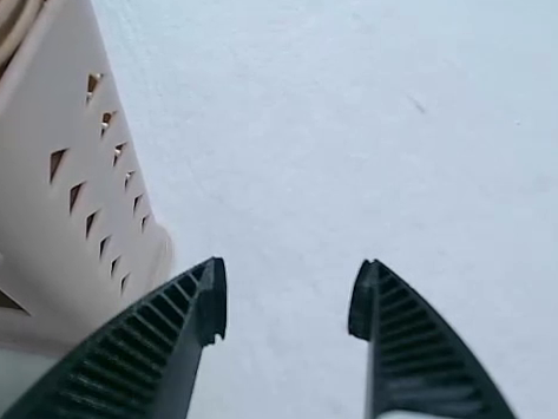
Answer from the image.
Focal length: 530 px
Input: Is the camera closer to the spot at (337, 148) than to the spot at (117, 26)?
Output: yes
Input: Quick one: the spot at (479, 32) nearer the lens than the spot at (143, 378)?
Output: no
Input: From where this photo was taken, how far away is the spot at (243, 286)?
Output: 249 millimetres, roughly.
